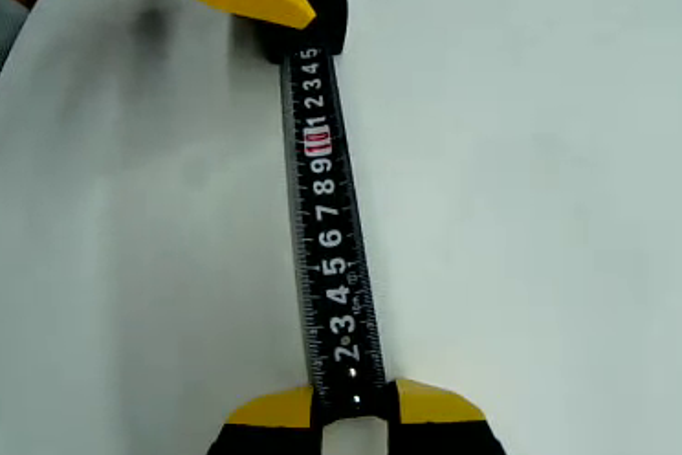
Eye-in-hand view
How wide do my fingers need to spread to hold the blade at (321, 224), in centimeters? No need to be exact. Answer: My estimate is 2 centimeters.
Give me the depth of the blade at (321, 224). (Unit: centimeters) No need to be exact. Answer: Maybe 13 centimeters.
